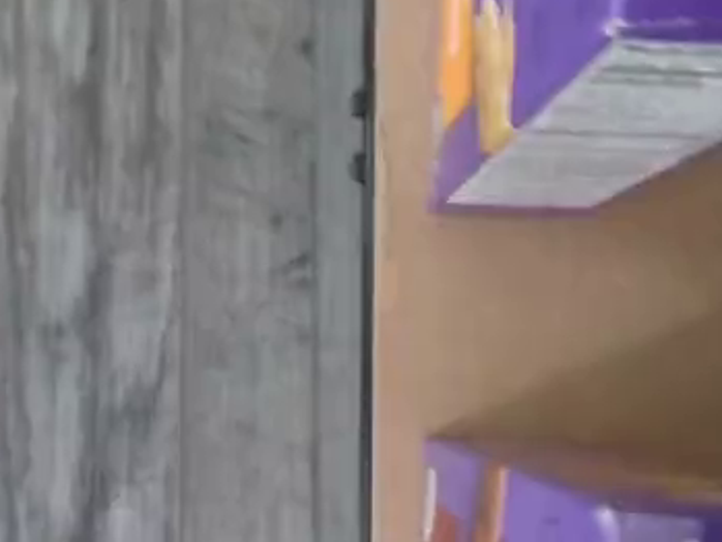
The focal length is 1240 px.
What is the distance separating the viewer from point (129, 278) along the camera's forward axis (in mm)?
438

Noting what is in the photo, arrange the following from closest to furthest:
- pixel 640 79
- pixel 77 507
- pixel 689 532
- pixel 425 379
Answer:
pixel 689 532 < pixel 640 79 < pixel 425 379 < pixel 77 507

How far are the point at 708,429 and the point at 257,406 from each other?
0.502 ft

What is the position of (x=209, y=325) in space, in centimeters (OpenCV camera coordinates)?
(-5.4, 1.9, 43.9)

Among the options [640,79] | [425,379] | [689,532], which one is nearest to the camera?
[689,532]

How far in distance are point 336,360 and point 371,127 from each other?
96 mm

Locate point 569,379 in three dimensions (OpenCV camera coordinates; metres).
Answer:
(0.062, 0.033, 0.375)

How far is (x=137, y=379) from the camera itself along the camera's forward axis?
17.14 inches

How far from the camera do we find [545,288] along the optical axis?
0.38 metres

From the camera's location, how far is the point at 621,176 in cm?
30.5

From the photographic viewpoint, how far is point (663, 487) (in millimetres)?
206

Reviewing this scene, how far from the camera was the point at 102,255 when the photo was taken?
0.44 m

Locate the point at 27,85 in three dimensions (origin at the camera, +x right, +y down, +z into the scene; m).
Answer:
(-0.118, -0.066, 0.440)

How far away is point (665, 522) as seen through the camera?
0.565ft

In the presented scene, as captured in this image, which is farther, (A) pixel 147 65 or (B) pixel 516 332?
(A) pixel 147 65

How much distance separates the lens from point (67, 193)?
1.438 ft

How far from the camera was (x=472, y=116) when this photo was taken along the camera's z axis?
0.956ft

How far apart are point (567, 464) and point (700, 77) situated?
0.309ft

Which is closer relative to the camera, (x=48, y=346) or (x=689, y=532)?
(x=689, y=532)

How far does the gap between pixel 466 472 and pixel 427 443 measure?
0.07 metres

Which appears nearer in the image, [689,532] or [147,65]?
[689,532]

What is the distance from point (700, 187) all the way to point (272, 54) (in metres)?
0.16

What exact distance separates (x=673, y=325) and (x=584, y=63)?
19.5 cm
